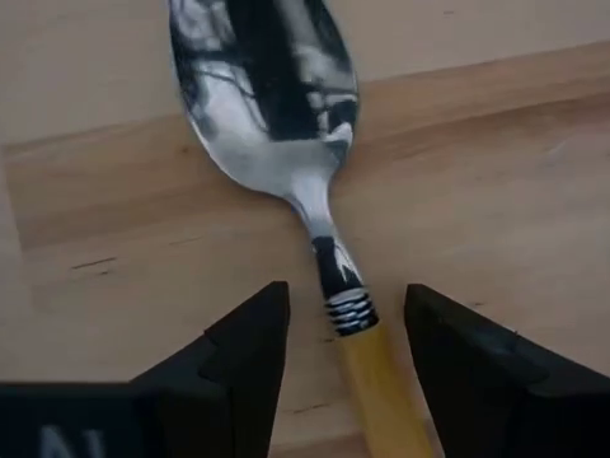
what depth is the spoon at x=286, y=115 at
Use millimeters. 95 mm
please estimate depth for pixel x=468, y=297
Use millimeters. 109 mm
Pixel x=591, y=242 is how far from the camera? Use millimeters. 109 mm
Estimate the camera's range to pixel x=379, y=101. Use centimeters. 10.5 cm
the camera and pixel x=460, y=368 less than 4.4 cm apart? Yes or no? no
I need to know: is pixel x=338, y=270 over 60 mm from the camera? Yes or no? yes
